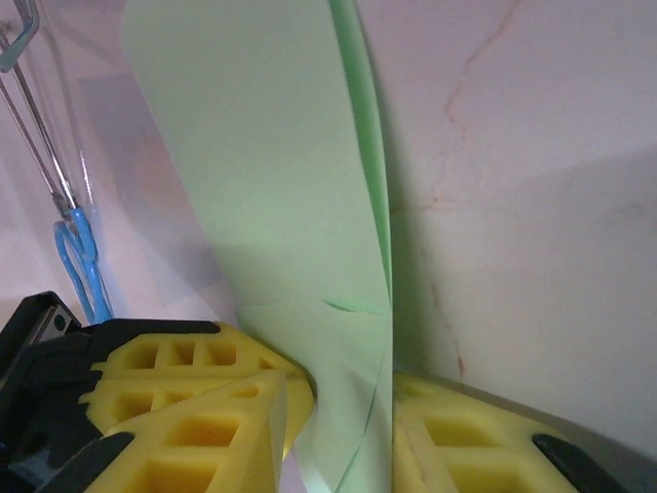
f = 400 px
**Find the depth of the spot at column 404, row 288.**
~8.7 cm

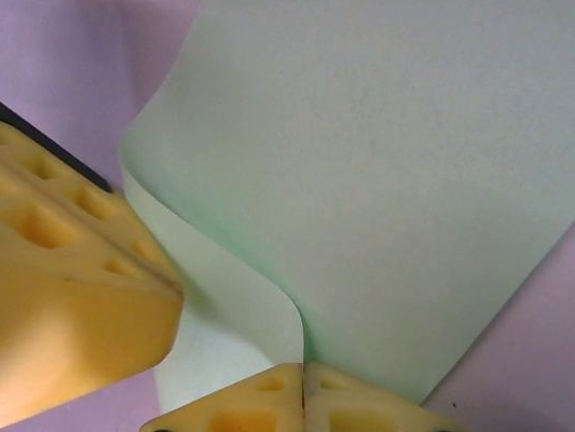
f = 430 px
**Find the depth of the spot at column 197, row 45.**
~11.3 cm

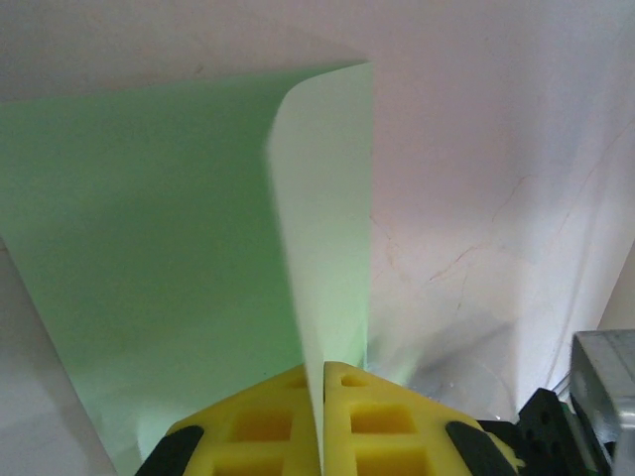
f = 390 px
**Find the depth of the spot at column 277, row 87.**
~9.8 cm

